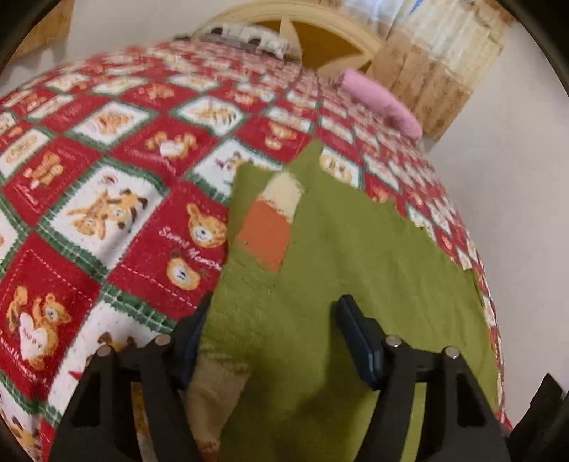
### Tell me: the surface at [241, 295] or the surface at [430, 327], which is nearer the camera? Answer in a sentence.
In the comparison between the surface at [241, 295] and the surface at [430, 327], the closer to the camera is the surface at [241, 295].

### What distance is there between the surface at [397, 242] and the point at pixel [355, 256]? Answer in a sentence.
Measured point to point, the surface at [397, 242] and the point at pixel [355, 256] are 86 millimetres apart.

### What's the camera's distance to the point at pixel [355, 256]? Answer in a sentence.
The distance between the lens and the point at pixel [355, 256] is 152 millimetres.

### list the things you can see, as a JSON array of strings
["olive green fabric item", "red, white and green patterned cloth", "dark gripper fingers", "pink item", "rounded tan object"]

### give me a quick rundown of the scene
A rumpled olive green fabric item lies on a red, white and green patterned cloth with small bear-like figures on it. Dark gripper fingers reach in from the bottom of the frame. Behind the cloth there's a pale surface with a rounded tan object and a pink item near the top.

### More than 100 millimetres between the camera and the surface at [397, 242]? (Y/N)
Y.

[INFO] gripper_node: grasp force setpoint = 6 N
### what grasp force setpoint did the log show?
6 N

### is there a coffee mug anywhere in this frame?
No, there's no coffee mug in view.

